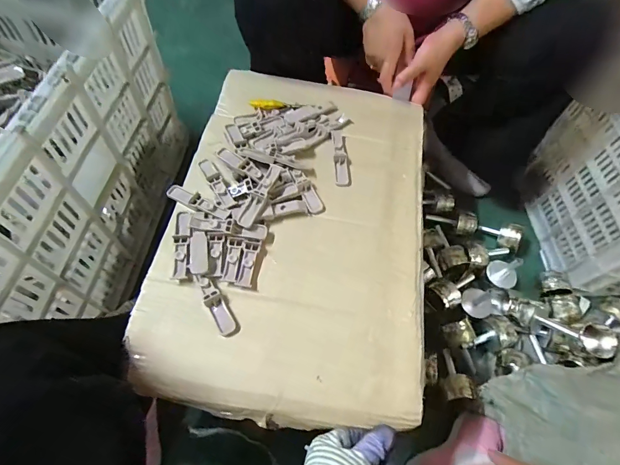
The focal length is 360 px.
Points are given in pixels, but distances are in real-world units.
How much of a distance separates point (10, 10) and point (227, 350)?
2.909ft

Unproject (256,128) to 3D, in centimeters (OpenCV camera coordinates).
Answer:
(-8.4, -16.1, 55.3)

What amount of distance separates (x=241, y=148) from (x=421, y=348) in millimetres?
364

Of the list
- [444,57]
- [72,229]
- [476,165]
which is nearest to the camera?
[72,229]

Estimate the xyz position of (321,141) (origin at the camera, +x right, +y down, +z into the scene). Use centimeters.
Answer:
(1.8, -14.2, 55.5)

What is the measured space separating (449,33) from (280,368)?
56.8cm

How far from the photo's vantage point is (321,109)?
23.03 inches

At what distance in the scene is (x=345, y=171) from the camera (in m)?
0.535

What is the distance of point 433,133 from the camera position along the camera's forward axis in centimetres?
87.5

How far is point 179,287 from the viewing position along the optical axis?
43.1 cm

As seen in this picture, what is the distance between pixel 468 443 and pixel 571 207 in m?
0.520

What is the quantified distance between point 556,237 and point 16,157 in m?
0.963

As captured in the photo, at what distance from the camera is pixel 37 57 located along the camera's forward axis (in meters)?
0.871

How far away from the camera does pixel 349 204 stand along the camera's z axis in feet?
1.697

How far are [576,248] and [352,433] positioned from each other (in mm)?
633

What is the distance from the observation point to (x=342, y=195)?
0.521 m

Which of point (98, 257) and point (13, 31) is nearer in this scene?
point (98, 257)

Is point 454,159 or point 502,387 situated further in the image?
point 454,159

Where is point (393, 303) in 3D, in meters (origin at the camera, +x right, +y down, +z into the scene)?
(0.105, 0.088, 0.445)

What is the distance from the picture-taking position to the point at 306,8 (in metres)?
0.680

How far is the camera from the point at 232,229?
459 millimetres

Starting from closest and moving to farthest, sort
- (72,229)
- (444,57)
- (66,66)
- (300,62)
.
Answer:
(66,66) → (72,229) → (444,57) → (300,62)

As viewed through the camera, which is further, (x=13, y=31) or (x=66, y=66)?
(x=13, y=31)
